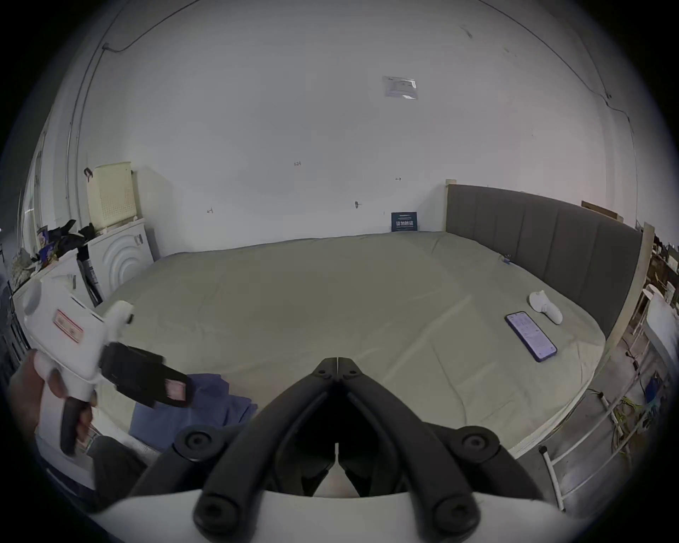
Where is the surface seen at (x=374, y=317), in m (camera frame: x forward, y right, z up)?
(0.463, 0.083, -0.107)

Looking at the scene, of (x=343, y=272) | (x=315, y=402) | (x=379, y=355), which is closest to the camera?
(x=315, y=402)

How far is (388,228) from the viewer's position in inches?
49.11

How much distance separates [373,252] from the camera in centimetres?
87.8

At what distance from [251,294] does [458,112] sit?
160.7 centimetres

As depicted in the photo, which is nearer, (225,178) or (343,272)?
(343,272)

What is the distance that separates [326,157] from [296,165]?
184 millimetres

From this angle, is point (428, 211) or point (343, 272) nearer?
point (343, 272)

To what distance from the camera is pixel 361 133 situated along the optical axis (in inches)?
39.44

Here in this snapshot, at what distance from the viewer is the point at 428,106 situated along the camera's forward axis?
0.92m

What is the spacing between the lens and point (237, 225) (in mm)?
1183

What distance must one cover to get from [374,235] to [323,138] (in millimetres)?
654

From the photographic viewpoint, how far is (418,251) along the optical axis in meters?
0.84

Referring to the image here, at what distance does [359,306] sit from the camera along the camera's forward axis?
0.51m

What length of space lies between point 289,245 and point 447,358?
95.3 centimetres

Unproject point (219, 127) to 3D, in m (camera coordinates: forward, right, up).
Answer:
(0.916, -0.768, 0.925)

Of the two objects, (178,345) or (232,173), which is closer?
(178,345)

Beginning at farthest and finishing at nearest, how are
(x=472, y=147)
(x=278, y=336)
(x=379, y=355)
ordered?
(x=472, y=147)
(x=278, y=336)
(x=379, y=355)

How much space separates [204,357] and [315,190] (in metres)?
1.04

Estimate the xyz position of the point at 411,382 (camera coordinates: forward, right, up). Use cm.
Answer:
(29.4, 12.1, -18.8)

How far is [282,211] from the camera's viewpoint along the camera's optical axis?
1169 millimetres

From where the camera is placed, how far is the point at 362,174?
1.11 metres

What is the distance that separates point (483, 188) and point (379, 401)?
1.04 meters
